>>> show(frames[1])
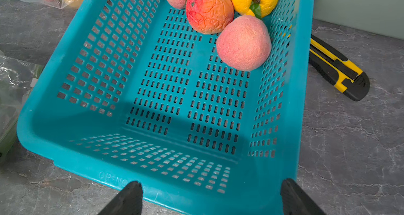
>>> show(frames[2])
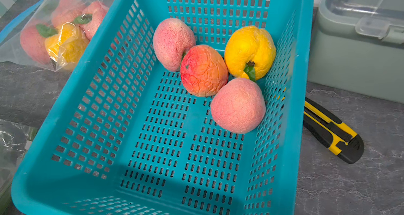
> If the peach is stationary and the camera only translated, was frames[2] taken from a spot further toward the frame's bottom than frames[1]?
no
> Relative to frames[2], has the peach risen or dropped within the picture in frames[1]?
risen
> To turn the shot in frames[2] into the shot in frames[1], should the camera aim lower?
yes
